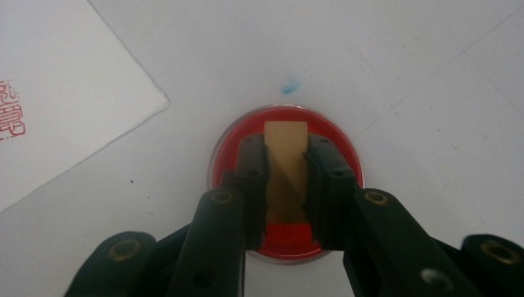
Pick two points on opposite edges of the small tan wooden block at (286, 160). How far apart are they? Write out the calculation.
Actual size: about 3.5 cm
Edge pixels: (286, 121), (286, 222)
Size in pixels = 222 - 121 = 101 px
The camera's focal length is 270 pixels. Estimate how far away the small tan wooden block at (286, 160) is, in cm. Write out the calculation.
Depth = focal length * actual size / size in pixels = 270 * 3.5 / 101 = 9.4 cm
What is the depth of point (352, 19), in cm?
17.6
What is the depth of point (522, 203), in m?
0.163
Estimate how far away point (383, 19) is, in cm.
17.9
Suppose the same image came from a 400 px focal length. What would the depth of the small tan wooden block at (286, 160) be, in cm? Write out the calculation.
Depth = focal length * actual size / size in pixels = 400 * 3.5 / 101 = 13.9 cm
